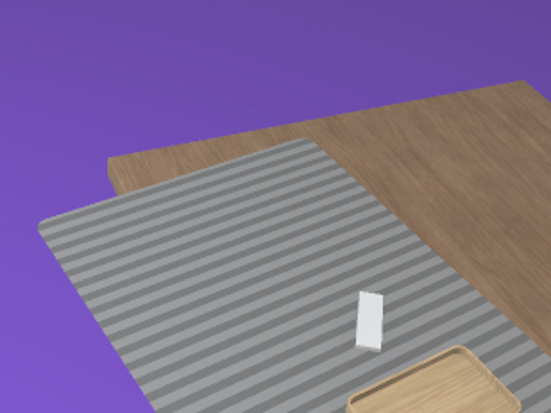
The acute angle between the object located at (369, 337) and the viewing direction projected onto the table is 2°.
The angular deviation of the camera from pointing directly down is 50°.
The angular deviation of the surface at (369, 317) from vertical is 90°.
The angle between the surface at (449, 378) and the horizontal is 0°.
